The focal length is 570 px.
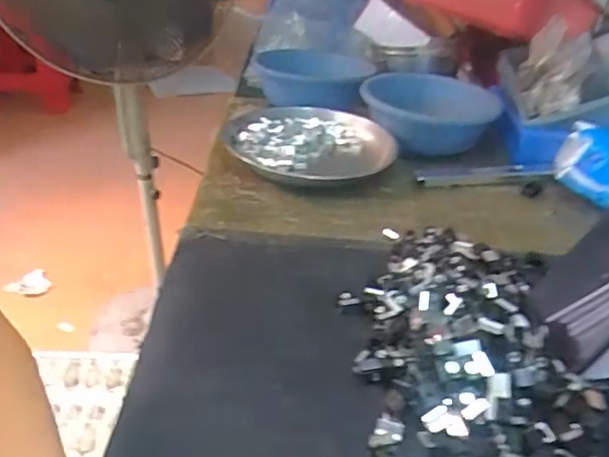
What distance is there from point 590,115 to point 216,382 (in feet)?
2.036

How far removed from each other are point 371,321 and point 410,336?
0.161 ft

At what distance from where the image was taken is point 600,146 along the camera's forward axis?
0.697 m

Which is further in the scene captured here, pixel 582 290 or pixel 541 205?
pixel 541 205

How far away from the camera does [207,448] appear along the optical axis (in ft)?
1.210

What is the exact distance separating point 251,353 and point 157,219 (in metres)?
1.169

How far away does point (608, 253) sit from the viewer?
433mm

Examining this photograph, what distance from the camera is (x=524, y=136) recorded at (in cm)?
77.5

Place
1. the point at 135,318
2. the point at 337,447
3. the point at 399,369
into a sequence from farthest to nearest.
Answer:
the point at 135,318
the point at 399,369
the point at 337,447

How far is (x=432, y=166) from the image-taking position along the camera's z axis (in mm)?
749

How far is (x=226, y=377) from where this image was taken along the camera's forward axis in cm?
41.8

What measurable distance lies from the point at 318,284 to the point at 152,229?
1.166 metres

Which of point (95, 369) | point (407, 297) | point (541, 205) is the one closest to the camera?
point (407, 297)

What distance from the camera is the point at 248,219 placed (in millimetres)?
629

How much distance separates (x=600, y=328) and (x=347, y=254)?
240mm

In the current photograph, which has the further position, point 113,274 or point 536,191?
point 113,274

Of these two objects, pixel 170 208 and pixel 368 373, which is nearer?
pixel 368 373

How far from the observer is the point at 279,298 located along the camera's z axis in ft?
1.641

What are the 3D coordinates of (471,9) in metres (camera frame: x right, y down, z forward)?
(0.339, -0.445, 1.149)

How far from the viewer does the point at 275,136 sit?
0.794 m

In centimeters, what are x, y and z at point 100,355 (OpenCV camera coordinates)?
(-49.4, 30.8, 136.7)

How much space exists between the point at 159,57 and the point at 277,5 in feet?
0.925

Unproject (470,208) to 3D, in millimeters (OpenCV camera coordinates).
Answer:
(205, -25, 697)
